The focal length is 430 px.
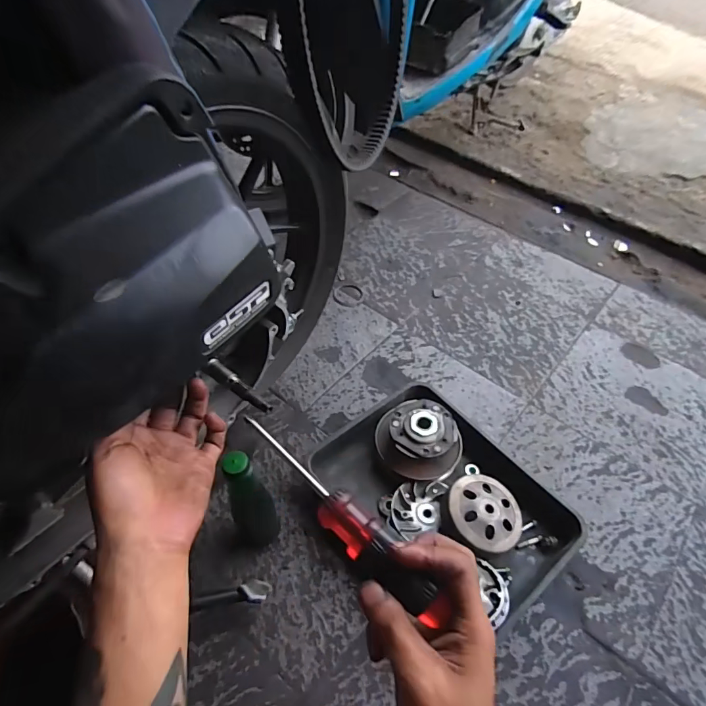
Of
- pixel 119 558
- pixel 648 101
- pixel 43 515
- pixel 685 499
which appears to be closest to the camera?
pixel 119 558

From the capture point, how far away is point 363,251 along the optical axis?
1.058 metres

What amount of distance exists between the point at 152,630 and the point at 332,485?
44.4 cm

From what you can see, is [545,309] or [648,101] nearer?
[545,309]

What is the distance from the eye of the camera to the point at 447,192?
132.0 cm

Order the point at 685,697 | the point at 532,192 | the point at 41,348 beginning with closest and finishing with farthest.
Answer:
the point at 41,348
the point at 685,697
the point at 532,192

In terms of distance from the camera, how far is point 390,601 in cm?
25.0

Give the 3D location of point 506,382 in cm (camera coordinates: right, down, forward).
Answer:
(28.9, 6.2, 81.9)

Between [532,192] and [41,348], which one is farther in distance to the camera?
[532,192]

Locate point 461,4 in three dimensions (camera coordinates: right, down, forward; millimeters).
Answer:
(275, -883, 1209)

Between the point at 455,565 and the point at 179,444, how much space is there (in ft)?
0.699

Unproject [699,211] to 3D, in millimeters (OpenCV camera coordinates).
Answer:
(1008, -402, 1317)

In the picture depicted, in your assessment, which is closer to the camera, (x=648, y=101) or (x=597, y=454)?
(x=597, y=454)

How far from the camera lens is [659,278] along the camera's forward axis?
3.673 feet

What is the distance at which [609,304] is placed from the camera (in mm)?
978

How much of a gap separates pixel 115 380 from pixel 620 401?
0.846 metres

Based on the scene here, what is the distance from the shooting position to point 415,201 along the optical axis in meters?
1.229

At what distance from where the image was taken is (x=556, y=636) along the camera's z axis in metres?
0.537

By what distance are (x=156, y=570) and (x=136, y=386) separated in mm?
112

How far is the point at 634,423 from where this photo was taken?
0.769m

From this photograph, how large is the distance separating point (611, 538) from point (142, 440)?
661 millimetres

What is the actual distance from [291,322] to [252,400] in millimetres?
212

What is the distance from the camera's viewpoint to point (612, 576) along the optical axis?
59.0 centimetres
